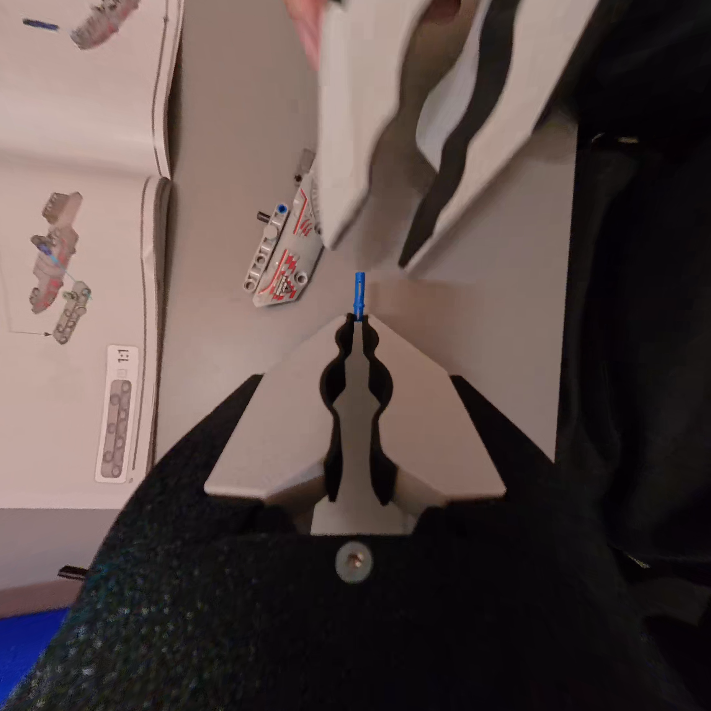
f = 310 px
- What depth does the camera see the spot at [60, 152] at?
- 17.1 cm
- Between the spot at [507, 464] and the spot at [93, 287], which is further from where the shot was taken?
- the spot at [93, 287]
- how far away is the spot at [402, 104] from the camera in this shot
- 19.9 cm
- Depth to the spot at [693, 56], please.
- 15.9 cm
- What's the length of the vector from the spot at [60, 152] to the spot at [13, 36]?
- 6.1 cm
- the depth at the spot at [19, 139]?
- 16.6 cm
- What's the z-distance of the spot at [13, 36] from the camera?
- 16.4 cm
